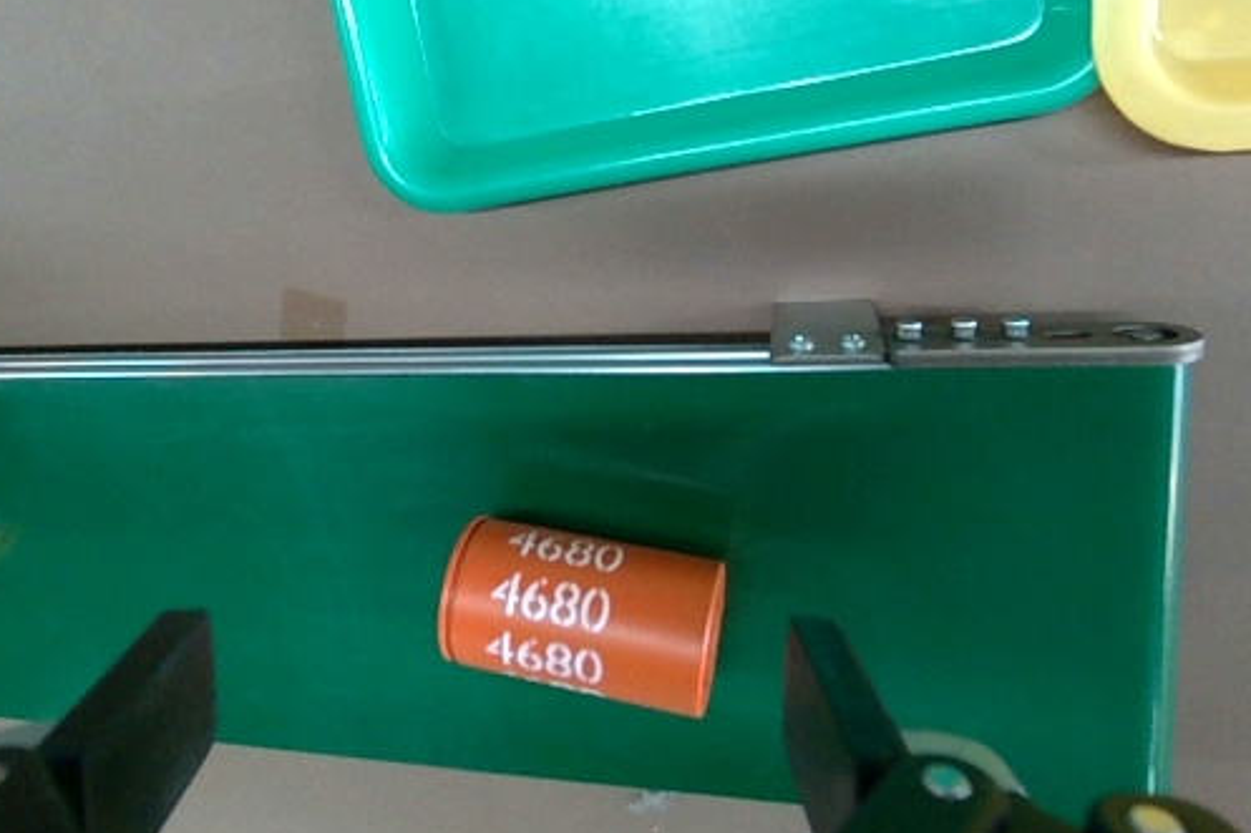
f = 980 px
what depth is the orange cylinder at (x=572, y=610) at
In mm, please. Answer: 289 mm
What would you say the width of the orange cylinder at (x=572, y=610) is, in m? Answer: 0.044 m
